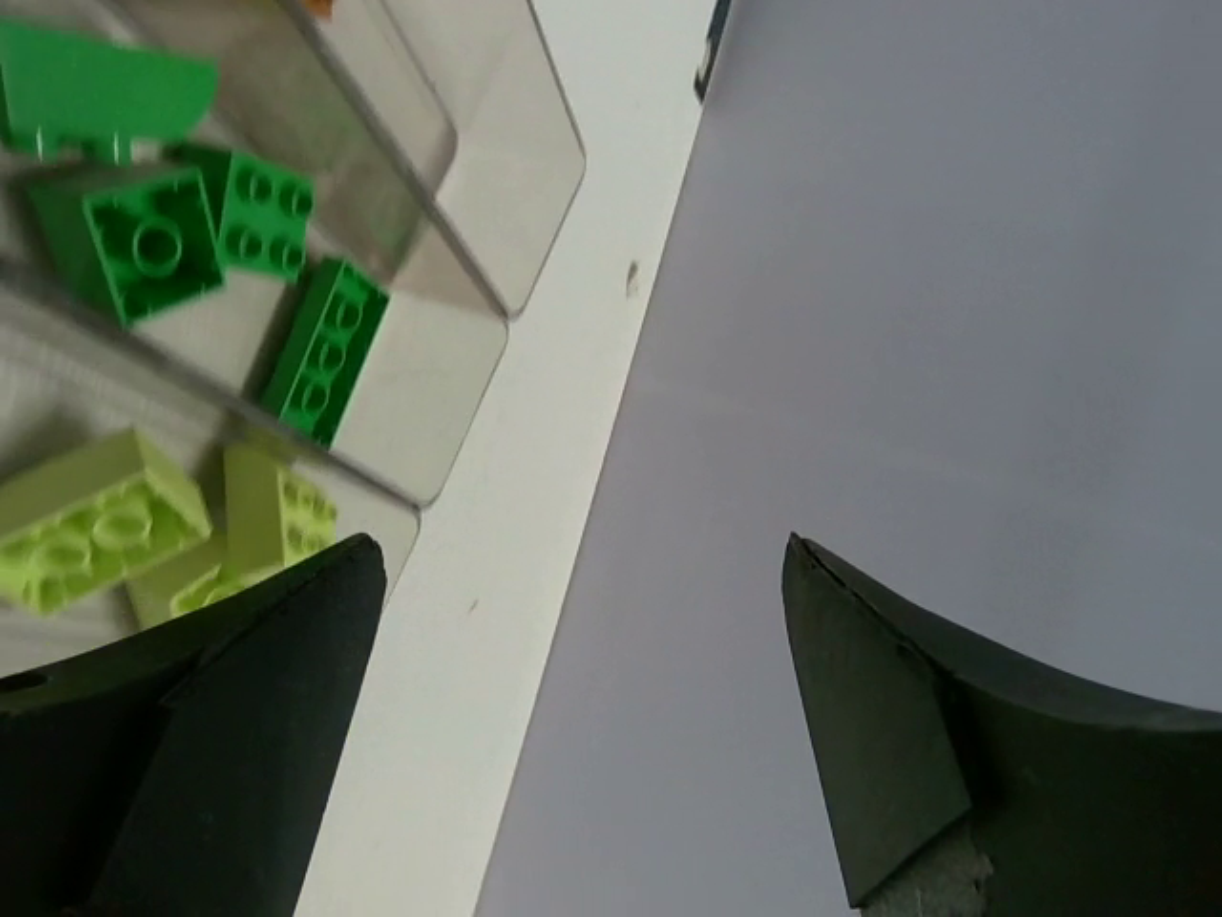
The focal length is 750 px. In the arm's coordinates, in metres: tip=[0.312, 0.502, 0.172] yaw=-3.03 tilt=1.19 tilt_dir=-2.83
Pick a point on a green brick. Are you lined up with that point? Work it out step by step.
Green brick: pixel (128, 230)
Spot straight below the gripper: (51, 388)
Offset right in the picture ≈ 0.021 m
Offset up in the picture ≈ 0.039 m
Picture right, in the arm's axes = (cos(yaw), sin(yaw)) = (cos(-3.03), sin(-3.03)) = (-0.994, -0.111)
Picture up, in the arm's axes = (-sin(yaw), cos(yaw)) = (0.111, -0.994)
Move = offset right · picture right + offset up · picture up = 0.021 · (-0.994, -0.111) + 0.039 · (0.111, -0.994) = (-0.017, -0.041) m
New position = tip + move = (0.312, 0.502) + (-0.017, -0.041) = (0.295, 0.461) m
Distance to move = √((-0.017)² + (-0.041)²) = 0.044 m
Lined up (within 0.02 m)? 0.044 ≥ 0.02, so no
